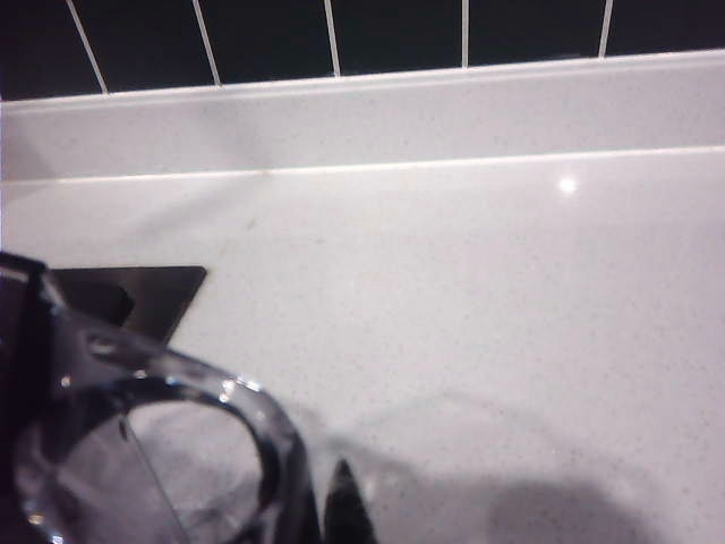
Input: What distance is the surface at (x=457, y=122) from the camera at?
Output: 31.7 cm
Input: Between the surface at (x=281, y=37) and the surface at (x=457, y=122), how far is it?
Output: 11.7 cm
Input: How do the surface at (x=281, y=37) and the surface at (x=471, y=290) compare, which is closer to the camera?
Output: The surface at (x=471, y=290)
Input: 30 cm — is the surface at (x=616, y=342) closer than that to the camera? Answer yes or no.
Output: Yes
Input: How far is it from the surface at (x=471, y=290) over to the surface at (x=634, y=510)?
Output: 10.8 cm
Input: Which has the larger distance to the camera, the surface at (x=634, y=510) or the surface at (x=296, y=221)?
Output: The surface at (x=296, y=221)
